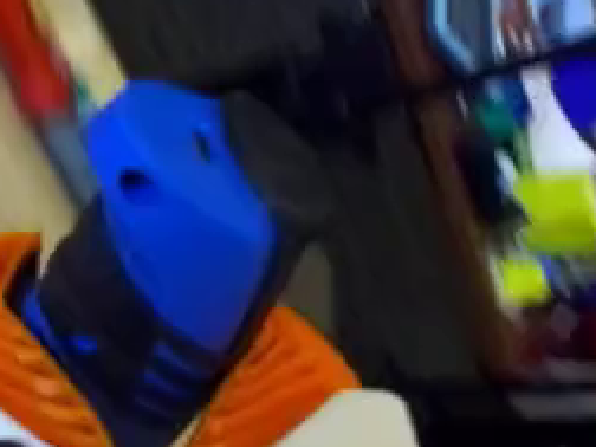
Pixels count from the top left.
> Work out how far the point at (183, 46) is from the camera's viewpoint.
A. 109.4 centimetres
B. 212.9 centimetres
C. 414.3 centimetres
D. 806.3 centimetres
B.
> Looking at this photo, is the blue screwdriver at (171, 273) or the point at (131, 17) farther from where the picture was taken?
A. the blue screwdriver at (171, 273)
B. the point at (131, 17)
B.
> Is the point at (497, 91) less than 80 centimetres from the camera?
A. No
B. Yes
A.
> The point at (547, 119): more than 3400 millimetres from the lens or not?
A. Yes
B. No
B.
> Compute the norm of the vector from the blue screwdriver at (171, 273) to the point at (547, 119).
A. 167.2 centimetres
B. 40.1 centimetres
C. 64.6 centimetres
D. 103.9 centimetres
A.
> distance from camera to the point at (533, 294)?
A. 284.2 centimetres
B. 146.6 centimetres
B.
